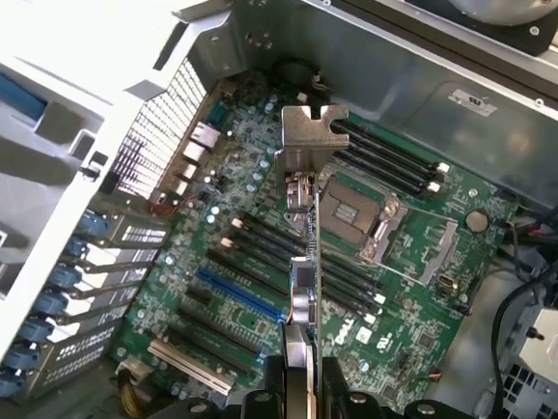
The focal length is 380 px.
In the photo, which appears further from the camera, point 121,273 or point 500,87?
point 121,273

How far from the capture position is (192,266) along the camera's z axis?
369mm

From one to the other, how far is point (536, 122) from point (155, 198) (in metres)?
0.297

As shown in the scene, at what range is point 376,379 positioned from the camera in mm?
344

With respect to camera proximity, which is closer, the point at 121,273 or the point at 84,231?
the point at 84,231

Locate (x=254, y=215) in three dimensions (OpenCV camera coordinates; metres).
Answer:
(-0.024, 0.006, 0.370)

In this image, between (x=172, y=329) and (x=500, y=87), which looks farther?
(x=172, y=329)

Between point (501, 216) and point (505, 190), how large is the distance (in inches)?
0.97

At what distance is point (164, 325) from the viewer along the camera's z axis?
363 mm

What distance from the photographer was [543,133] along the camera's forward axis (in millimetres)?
249

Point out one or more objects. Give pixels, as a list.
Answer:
- gpu [300, 247]

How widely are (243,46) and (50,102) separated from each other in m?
0.209

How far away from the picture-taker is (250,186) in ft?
1.202

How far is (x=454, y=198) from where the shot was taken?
1.190 feet

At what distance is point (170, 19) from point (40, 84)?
263 mm

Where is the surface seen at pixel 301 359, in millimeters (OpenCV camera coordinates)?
(7, 48, 119)

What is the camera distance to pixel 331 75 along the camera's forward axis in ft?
1.106

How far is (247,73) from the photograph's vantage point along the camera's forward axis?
389 mm
